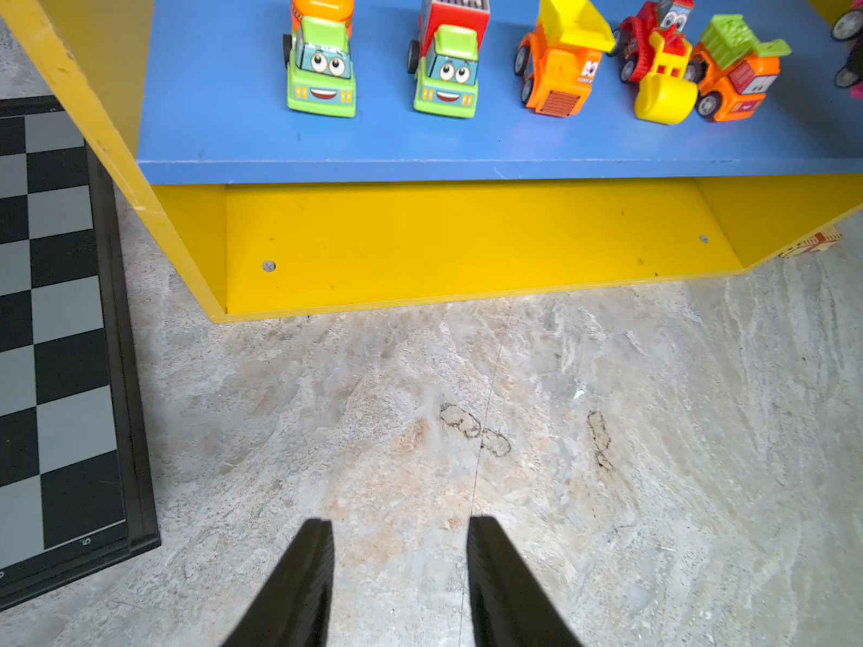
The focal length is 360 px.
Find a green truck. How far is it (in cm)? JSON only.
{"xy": [322, 79], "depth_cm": 15.3}
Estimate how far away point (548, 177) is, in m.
0.19
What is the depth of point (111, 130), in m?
0.13
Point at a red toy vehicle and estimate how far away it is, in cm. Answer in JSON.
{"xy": [631, 34], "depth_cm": 21.7}
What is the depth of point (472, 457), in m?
0.27
